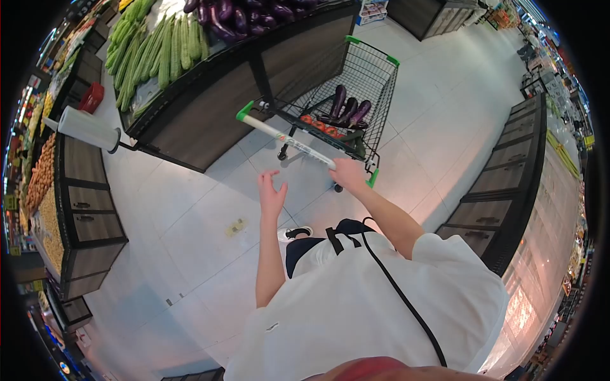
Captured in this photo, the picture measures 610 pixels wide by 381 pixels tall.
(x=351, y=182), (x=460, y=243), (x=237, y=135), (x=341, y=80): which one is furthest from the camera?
(x=237, y=135)

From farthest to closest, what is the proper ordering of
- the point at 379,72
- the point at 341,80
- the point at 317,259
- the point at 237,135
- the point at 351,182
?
the point at 237,135
the point at 341,80
the point at 379,72
the point at 351,182
the point at 317,259

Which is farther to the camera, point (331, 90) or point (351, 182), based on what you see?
point (331, 90)

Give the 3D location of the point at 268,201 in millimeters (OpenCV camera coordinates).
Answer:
(-90, 21, 534)

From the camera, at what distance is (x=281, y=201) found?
54.3cm

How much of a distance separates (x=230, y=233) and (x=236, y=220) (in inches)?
4.76

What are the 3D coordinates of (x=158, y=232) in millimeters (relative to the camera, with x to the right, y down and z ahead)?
(-1219, 329, 1321)

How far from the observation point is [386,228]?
0.450m

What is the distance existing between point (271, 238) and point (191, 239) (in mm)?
1284

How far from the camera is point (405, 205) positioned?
1.469 meters

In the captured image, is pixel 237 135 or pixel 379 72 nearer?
pixel 379 72

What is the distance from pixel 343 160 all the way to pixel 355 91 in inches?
30.65

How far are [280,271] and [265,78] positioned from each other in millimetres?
1070

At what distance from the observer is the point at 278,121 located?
1457 mm

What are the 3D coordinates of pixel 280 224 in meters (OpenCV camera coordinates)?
(-0.159, 0.227, 1.440)

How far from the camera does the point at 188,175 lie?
147.1cm

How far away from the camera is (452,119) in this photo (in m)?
1.436

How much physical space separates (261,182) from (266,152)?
990 millimetres

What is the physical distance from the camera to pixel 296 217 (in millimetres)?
1475

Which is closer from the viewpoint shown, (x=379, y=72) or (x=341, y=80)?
(x=379, y=72)

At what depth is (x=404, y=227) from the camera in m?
0.414

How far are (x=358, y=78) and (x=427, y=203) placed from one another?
3.875 feet

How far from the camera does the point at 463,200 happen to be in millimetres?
1394
